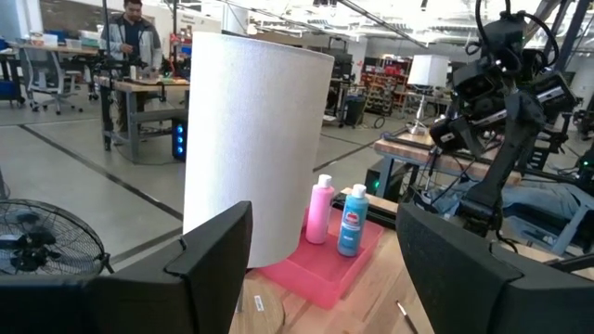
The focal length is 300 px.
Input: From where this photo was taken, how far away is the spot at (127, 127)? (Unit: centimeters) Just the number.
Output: 363
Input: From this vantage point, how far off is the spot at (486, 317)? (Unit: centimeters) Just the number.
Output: 6
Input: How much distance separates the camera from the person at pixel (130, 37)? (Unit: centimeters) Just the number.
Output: 351
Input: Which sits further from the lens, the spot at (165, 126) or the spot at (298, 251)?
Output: spot at (165, 126)
